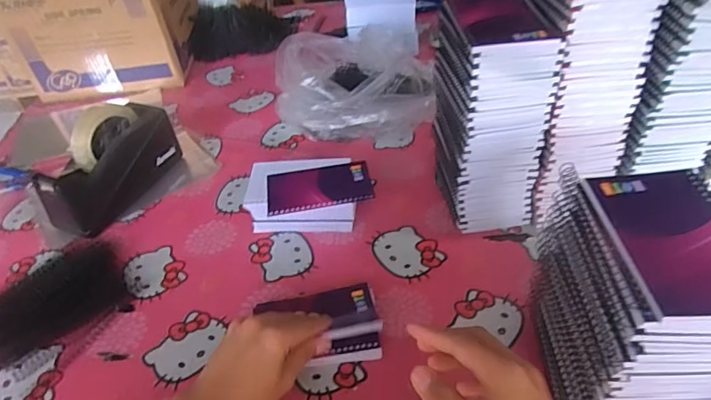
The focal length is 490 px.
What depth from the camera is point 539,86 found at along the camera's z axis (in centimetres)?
48.4

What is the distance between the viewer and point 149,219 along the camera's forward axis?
27.48 inches

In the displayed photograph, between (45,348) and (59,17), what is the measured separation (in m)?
0.650

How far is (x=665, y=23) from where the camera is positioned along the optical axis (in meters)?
0.463

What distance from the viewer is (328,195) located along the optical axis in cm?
59.4

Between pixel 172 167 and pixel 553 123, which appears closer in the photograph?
pixel 553 123

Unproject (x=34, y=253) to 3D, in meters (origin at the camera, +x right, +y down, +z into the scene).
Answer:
(-0.440, 0.073, 0.669)

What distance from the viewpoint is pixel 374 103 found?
745 millimetres

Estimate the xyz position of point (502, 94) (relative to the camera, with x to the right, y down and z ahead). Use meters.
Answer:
(0.146, -0.104, 0.484)

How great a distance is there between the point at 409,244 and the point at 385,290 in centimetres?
7.8

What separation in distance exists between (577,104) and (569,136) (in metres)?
0.039

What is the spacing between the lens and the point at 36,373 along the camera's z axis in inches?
20.48

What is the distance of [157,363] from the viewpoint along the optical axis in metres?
0.518

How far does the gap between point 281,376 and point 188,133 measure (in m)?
0.559

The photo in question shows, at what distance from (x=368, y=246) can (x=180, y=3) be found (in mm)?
748

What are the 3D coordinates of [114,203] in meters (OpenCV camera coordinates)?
(-0.345, 0.005, 0.699)

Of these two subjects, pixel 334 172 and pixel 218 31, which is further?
pixel 218 31

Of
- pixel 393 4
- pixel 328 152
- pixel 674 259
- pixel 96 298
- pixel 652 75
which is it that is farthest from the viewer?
pixel 393 4

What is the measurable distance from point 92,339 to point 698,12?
2.264 ft

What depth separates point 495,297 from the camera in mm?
546

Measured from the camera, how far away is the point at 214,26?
43.13 inches

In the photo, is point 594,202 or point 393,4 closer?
point 594,202

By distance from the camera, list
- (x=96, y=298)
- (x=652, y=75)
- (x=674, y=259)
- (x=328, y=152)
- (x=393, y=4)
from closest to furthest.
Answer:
(x=674, y=259) < (x=652, y=75) < (x=96, y=298) < (x=328, y=152) < (x=393, y=4)
